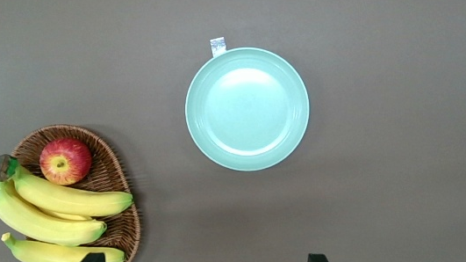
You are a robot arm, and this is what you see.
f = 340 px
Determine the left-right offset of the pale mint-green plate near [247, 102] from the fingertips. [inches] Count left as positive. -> -1.5
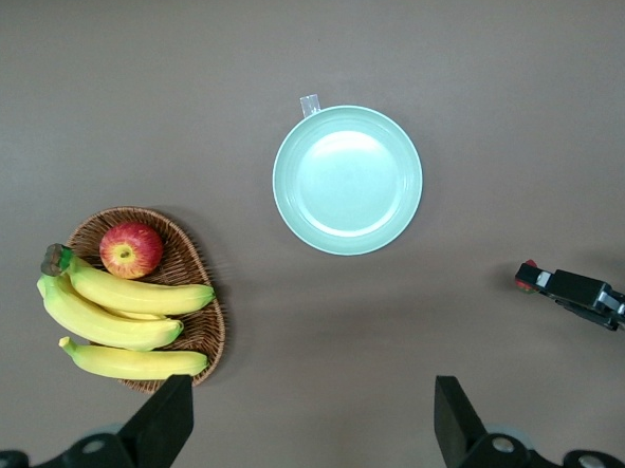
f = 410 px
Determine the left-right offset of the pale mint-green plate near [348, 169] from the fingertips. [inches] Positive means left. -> -0.8
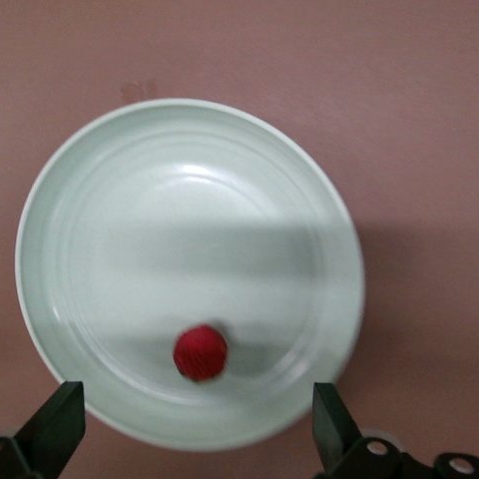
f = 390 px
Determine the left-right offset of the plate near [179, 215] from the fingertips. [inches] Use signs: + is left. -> 0.6
